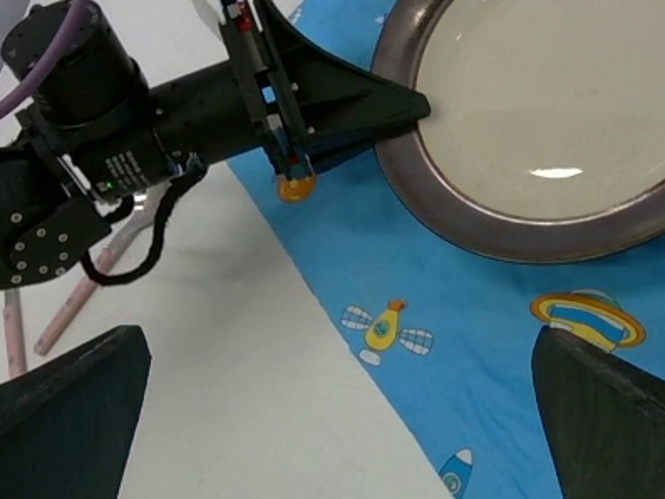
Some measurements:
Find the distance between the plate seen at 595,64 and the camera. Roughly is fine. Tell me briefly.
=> I'd estimate 14 inches.
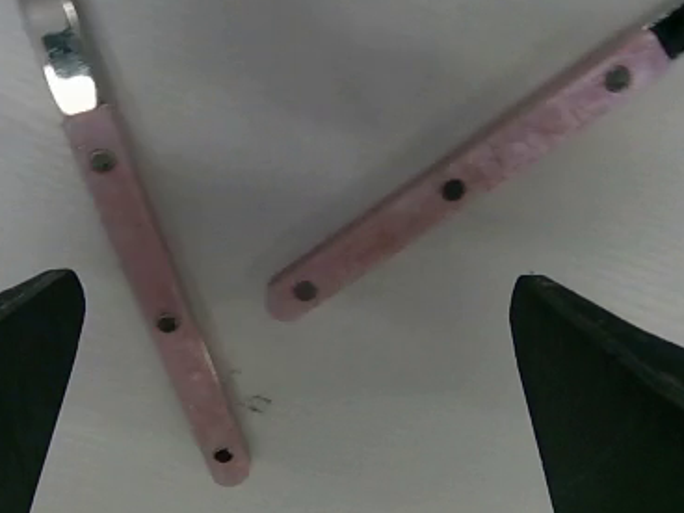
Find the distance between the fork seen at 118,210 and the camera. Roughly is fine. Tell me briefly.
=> I'd estimate 7 inches.
